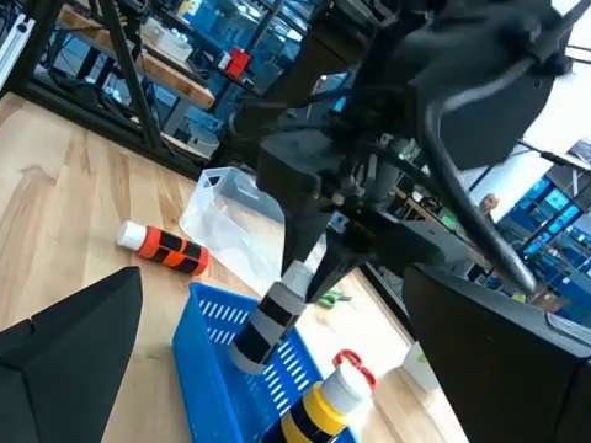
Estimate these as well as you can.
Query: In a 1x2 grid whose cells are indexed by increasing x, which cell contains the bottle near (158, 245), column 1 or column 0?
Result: Column 0.
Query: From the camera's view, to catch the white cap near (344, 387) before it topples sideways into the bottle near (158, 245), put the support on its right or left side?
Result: Left.
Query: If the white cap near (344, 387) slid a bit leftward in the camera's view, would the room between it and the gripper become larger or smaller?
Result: Smaller.
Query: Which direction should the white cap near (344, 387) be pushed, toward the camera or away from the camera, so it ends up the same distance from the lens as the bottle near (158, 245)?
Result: Away from the camera.
